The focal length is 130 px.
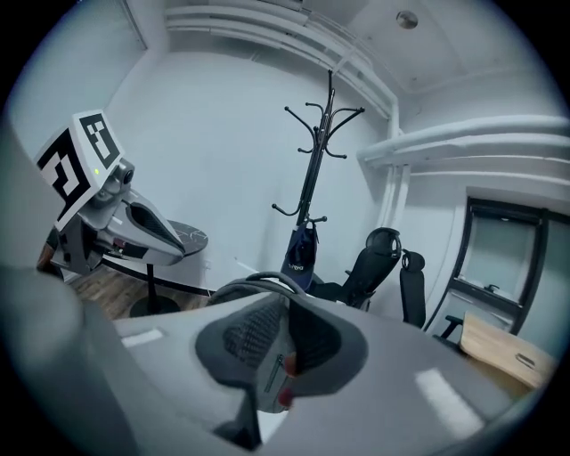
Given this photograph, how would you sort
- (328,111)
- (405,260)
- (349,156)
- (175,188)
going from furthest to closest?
(349,156) → (175,188) → (405,260) → (328,111)

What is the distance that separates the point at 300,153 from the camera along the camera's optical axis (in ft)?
4.183

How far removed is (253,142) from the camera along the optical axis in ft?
3.679

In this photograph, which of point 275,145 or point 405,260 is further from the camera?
point 275,145

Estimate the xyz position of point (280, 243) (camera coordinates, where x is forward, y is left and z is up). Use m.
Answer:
(1.404, 0.061, -0.168)

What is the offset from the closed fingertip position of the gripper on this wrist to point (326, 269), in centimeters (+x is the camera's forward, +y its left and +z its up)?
(154.2, -52.9, -48.5)

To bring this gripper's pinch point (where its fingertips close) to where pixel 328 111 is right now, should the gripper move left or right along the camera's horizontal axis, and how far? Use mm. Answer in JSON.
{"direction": "right", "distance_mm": 216}

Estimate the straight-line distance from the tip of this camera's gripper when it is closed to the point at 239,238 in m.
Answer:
1.246

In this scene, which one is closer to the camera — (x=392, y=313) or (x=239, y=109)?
(x=239, y=109)

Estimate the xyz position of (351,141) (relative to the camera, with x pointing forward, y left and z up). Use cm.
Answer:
(143.2, -83.0, 109.9)

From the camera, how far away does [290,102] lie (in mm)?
1123

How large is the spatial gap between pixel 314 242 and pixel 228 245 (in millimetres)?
975

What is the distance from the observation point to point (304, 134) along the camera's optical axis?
124.5 cm

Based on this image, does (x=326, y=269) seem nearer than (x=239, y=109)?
No

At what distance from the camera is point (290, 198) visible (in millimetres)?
1339

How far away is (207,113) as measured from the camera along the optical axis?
3.039 ft

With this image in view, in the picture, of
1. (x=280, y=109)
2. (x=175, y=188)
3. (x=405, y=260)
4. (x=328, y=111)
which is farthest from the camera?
(x=280, y=109)

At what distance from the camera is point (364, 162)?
5.113 ft

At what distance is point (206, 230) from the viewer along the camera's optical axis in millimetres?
1158

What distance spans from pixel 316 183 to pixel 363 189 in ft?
2.475

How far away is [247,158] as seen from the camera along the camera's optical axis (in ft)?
3.724

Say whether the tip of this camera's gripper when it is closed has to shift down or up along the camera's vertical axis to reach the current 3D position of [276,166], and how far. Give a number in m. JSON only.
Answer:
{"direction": "up", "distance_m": 0.642}

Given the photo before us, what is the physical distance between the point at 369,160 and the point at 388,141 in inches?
18.12

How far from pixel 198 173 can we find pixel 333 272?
1.918 metres

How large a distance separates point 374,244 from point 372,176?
1.389 m

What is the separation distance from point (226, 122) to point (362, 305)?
75.65 inches

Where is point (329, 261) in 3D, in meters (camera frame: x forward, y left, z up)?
(1.637, -0.549, -0.430)
